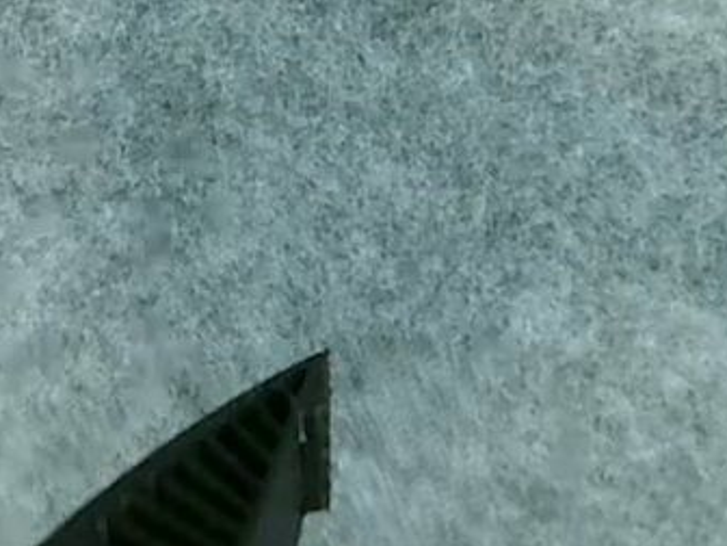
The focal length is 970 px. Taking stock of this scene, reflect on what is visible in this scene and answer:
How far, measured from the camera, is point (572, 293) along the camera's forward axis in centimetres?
14.3

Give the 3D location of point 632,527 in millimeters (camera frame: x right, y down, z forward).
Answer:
(38, 36, 140)

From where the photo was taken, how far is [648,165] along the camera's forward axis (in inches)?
5.59

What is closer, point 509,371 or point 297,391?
point 297,391

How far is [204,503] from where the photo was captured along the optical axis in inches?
4.09

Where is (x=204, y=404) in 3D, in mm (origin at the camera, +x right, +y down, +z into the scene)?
(-24, 20, 151)

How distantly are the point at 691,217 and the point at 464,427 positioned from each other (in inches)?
1.77

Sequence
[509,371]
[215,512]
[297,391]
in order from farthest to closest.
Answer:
[509,371] > [297,391] > [215,512]

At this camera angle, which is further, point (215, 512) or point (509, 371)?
point (509, 371)

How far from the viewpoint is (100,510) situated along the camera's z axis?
0.098 meters

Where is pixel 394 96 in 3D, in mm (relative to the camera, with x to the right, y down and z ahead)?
(5, -27, 148)

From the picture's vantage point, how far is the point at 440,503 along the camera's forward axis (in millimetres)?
145

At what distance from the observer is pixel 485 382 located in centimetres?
14.4

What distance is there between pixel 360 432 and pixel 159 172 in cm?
5.1

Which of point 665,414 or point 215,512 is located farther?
point 665,414

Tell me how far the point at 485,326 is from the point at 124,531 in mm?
66

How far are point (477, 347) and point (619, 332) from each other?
0.068ft

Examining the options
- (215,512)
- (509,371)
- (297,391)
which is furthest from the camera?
(509,371)

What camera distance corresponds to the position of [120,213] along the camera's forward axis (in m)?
0.155

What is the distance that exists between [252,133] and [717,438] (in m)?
0.082

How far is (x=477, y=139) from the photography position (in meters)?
0.146

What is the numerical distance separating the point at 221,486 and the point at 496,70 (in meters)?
0.076

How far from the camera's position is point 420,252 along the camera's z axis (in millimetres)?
147
